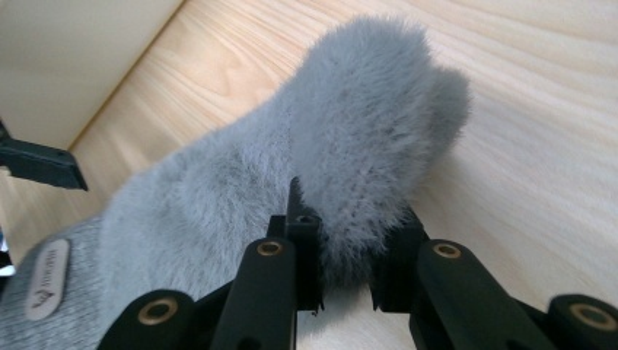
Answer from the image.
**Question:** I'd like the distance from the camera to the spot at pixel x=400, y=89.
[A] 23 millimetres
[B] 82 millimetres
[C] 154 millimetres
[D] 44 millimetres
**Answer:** B

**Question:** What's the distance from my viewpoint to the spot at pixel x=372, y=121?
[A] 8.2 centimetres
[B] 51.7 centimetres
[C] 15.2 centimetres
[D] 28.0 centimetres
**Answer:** A

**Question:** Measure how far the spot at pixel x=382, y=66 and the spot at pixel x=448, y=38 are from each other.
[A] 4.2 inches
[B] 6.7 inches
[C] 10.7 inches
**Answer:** A

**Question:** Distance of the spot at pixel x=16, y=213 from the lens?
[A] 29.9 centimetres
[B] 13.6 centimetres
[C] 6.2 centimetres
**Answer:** A

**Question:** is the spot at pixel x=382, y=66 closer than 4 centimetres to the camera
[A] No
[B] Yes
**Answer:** A

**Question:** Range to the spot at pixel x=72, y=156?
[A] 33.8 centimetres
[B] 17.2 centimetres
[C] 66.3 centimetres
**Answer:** B

